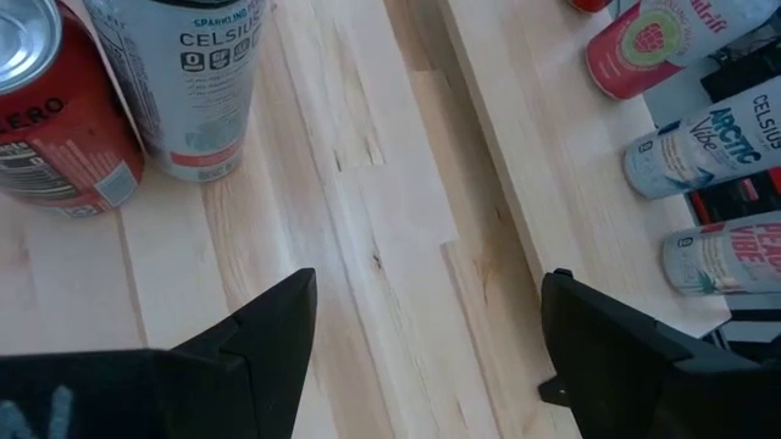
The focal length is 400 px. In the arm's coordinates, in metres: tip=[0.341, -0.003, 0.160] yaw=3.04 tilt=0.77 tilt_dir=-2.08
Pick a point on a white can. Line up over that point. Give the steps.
White can: at (720, 145)
Where the gripper would land: (322, 330)
Error right in the picture: about 0.243 m
Error up in the picture: about 0.123 m
Picture right, in the arm's axes = (cos(yaw), sin(yaw)) = (cos(3.04), sin(3.04)) = (-0.995, 0.101)
Picture up, in the arm's axes = (-sin(yaw), cos(yaw)) = (-0.101, -0.995)
Move = error right * picture right + error up * picture up = 0.243 * (-0.995, 0.101) + 0.123 * (-0.101, -0.995) = (-0.254, -0.098) m
New position = tip + move = (0.341, -0.003) + (-0.254, -0.098) = (0.087, -0.101) m
Distance to move = sqrt((-0.254)^2 + (-0.098)^2) = 0.272 m
Already lined up (within 0.02 m)? 0.272 >= 0.02, so no
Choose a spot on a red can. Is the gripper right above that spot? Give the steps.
Red can: at (71, 157)
Where the gripper would land: (322, 330)
Error right in the picture: about -0.122 m
Error up in the picture: about 0.057 m
Picture right, in the arm's axes = (cos(yaw), sin(yaw)) = (cos(3.04), sin(3.04)) = (-0.995, 0.101)
Picture up, in the arm's axes = (-sin(yaw), cos(yaw)) = (-0.101, -0.995)
Move = error right * picture right + error up * picture up = -0.122 * (-0.995, 0.101) + 0.057 * (-0.101, -0.995) = (0.116, -0.069) m
New position = tip + move = (0.341, -0.003) + (0.116, -0.069) = (0.457, -0.072) m
Distance to move = sqrt(0.116^2 + (-0.069)^2) = 0.135 m
Lined up (within 0.02 m)? 0.135 >= 0.02, so no
